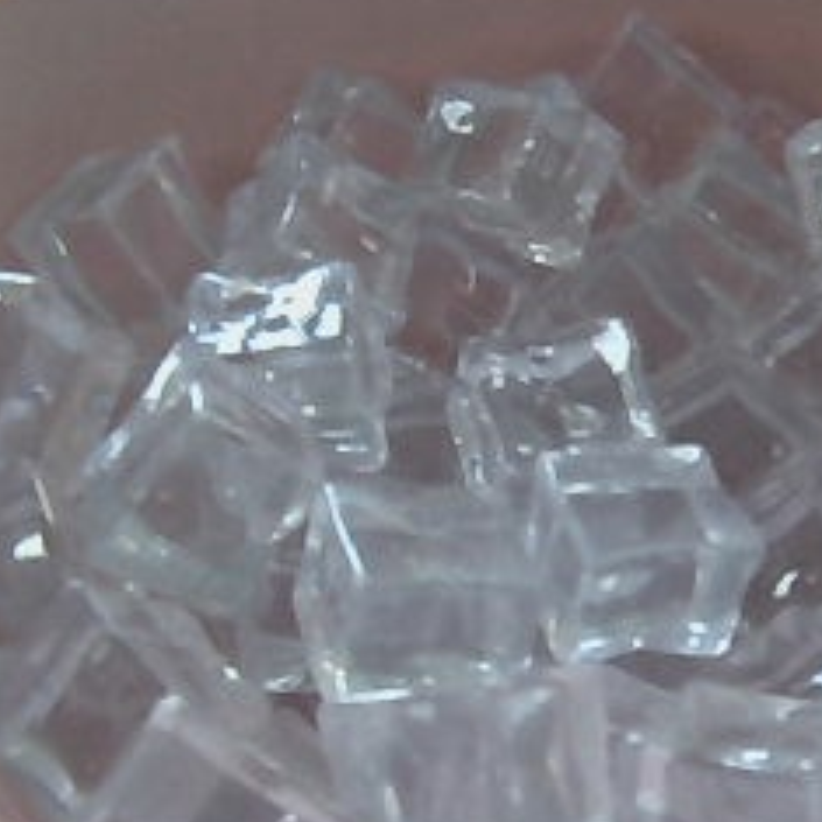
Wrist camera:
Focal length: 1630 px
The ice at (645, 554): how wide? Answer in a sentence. To grasp the ice at (645, 554), the gripper must open about 29 mm.
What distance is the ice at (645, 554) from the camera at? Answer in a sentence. In this image, the depth of the ice at (645, 554) is roughly 201 mm.
